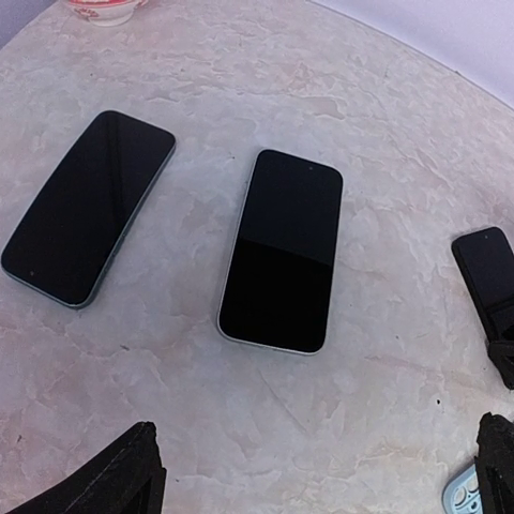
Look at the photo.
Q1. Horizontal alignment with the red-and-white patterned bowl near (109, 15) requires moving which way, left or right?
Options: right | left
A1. left

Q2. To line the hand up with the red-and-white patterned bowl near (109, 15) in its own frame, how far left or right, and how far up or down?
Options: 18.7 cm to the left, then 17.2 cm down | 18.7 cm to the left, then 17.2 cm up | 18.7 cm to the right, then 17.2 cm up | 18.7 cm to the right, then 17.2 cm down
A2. 18.7 cm to the left, then 17.2 cm up

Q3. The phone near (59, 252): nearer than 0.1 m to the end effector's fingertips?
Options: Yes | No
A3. No

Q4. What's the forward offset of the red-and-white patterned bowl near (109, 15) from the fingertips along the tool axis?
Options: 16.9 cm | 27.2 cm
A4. 27.2 cm

